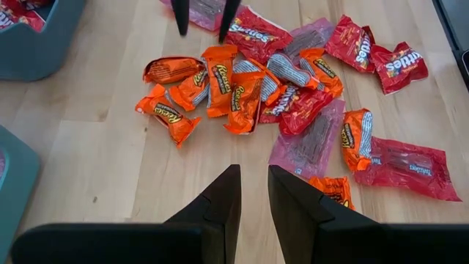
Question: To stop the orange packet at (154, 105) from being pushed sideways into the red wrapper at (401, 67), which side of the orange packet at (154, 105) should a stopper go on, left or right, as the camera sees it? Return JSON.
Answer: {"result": "right"}

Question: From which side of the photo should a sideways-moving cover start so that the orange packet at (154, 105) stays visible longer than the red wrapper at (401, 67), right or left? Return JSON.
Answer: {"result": "right"}

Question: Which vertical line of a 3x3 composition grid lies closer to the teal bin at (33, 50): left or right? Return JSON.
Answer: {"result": "left"}

